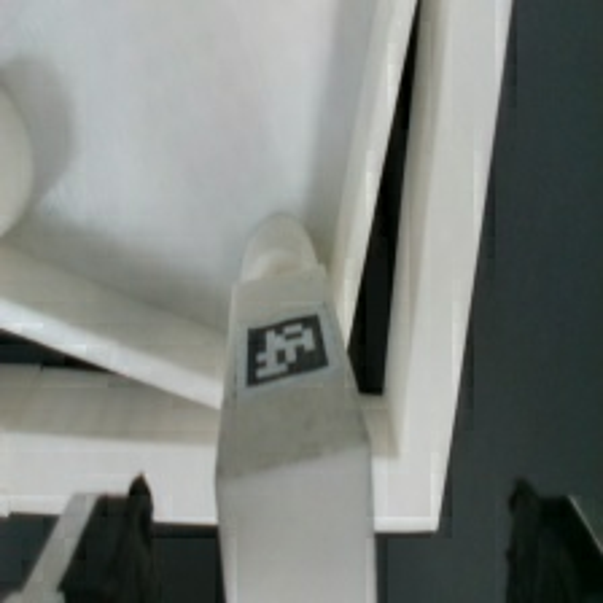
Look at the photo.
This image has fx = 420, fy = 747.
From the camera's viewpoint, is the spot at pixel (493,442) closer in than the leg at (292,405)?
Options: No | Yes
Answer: No
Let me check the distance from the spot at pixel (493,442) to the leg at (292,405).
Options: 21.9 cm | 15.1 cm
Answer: 15.1 cm
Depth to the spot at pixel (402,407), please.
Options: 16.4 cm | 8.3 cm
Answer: 16.4 cm
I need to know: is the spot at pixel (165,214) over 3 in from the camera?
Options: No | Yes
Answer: Yes
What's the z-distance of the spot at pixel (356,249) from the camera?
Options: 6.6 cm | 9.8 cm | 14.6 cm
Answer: 14.6 cm
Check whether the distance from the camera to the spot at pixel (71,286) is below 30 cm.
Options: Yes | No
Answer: Yes
